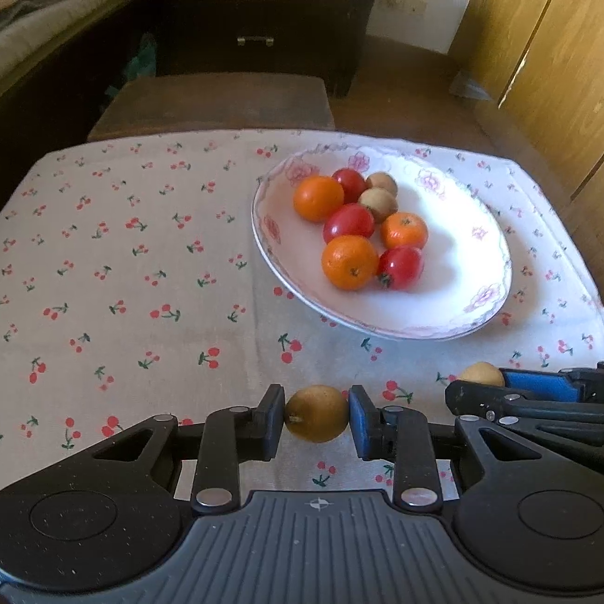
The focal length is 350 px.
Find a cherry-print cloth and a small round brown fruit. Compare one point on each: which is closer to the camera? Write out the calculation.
Cherry-print cloth: pixel (110, 279), depth ≈ 20.5 cm
Small round brown fruit: pixel (315, 421), depth ≈ 13.7 cm
Comparison: 13.7 < 20.5
Answer: small round brown fruit
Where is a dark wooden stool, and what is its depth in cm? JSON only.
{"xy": [217, 105], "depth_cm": 33.2}
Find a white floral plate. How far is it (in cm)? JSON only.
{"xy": [482, 298], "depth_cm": 21.7}
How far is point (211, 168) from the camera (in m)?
0.280
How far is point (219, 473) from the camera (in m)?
0.069
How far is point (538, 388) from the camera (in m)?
0.155
